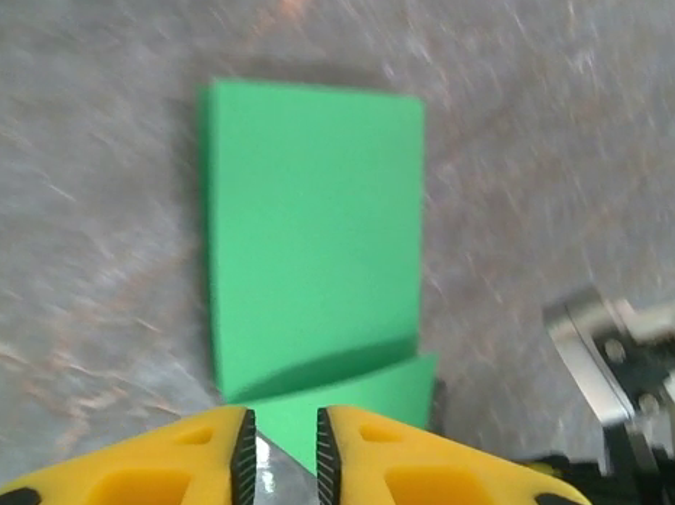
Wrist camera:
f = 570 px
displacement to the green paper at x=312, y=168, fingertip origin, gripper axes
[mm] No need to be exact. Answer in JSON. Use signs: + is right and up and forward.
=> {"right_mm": 9, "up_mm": 2, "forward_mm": 117}
